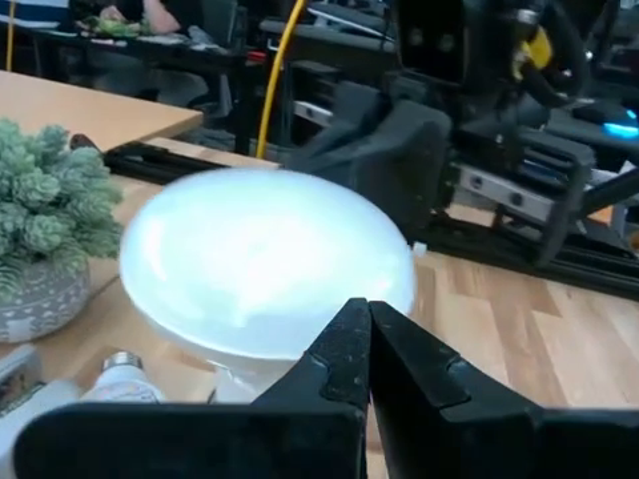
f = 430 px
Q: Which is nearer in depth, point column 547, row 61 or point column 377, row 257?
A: Point column 377, row 257 is closer.
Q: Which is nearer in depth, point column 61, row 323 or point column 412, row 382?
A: Point column 412, row 382 is closer.
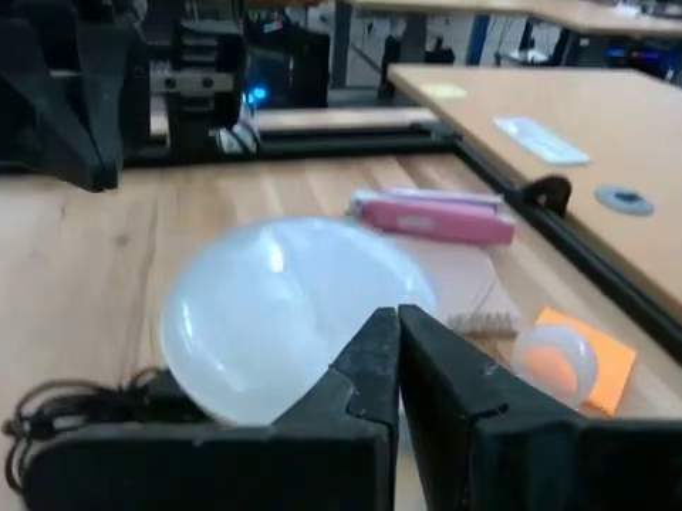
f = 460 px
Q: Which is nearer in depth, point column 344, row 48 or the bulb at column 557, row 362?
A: The bulb at column 557, row 362 is closer.
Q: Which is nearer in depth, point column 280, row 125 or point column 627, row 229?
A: Point column 627, row 229 is closer.
